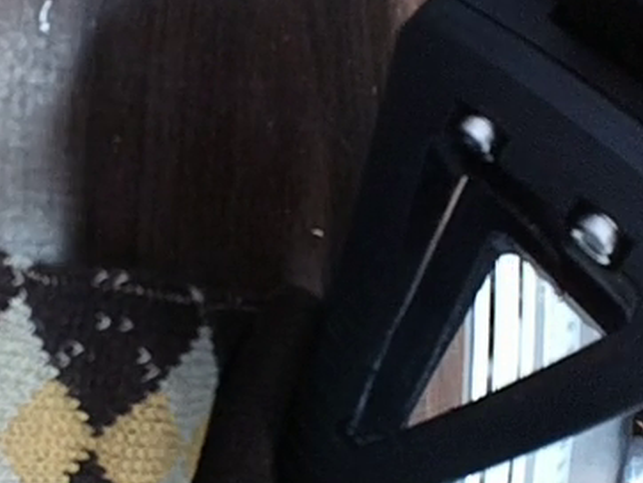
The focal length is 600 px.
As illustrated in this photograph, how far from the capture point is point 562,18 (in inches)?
2.79

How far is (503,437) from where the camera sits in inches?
2.87

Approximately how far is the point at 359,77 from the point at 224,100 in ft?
0.15

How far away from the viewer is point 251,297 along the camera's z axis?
4.10 inches

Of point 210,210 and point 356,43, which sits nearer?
point 210,210

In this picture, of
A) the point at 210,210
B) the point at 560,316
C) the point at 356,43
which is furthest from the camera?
the point at 560,316

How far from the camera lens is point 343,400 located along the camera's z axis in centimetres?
8.8

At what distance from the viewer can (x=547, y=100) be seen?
6.8cm

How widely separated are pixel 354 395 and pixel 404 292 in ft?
0.06

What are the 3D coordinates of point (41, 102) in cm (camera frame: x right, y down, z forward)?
(-3.8, -2.0, 7.4)

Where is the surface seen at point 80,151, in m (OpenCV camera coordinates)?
(-0.033, -0.013, 0.079)

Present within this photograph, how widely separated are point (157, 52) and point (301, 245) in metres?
0.05

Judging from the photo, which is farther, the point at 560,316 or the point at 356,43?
the point at 560,316

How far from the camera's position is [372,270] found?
0.09 m

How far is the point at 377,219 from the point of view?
8.5cm

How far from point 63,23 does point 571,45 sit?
2.70 inches

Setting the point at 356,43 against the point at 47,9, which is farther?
the point at 356,43

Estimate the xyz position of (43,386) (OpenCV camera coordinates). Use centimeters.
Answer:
(-3.3, 1.7, 6.4)

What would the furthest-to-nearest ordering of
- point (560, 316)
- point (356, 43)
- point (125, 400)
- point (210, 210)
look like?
point (560, 316)
point (356, 43)
point (210, 210)
point (125, 400)

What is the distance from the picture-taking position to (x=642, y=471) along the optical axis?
41.1cm

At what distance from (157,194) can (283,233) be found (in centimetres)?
3.0

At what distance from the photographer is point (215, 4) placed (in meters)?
0.10

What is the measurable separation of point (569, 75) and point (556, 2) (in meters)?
0.01
